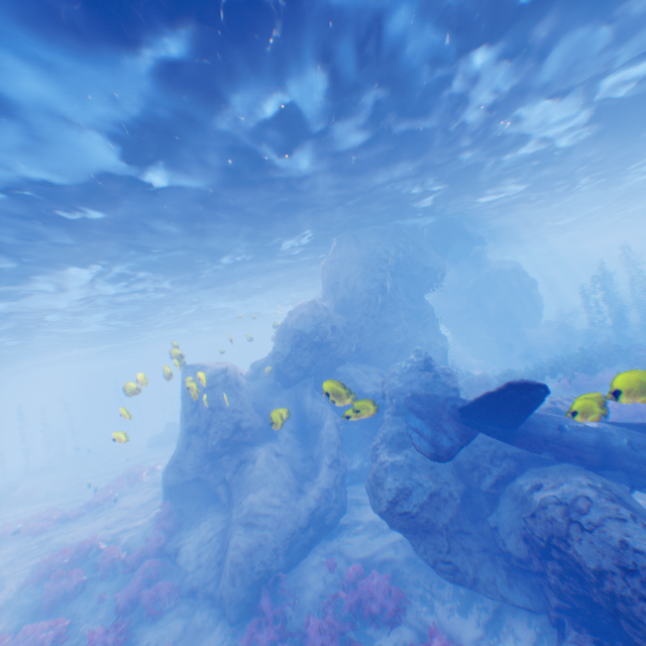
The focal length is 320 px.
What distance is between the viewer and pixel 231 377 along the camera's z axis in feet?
48.9

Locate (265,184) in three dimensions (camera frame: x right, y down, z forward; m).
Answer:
(-2.21, -5.37, 12.50)

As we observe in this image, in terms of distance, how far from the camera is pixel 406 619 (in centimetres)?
926

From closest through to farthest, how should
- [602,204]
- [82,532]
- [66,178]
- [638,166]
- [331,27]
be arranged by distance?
[331,27], [66,178], [82,532], [638,166], [602,204]

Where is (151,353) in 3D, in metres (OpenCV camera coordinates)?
(-33.83, 6.09, 63.88)

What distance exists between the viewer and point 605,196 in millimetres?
26906

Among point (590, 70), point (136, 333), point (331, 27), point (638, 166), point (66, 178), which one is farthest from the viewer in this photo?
point (136, 333)

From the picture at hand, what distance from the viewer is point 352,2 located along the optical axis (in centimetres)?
654

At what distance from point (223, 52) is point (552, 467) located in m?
13.1

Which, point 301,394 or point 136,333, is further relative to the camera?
point 136,333

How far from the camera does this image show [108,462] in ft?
104

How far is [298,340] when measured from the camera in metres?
15.7

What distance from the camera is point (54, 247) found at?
1342 centimetres

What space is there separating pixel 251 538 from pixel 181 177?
40.9 feet

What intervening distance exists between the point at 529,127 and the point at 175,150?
13.5m

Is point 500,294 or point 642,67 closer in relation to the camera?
point 642,67

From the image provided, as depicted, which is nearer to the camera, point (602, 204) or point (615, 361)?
point (615, 361)

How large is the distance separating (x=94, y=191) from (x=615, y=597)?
1635 cm

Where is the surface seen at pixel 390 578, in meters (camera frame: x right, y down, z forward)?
(2.15, 8.21, 10.37)

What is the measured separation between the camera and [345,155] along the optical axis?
11.9 meters

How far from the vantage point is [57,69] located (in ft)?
21.1

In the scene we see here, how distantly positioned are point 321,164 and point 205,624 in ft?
52.6

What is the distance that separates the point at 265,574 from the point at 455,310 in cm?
2862
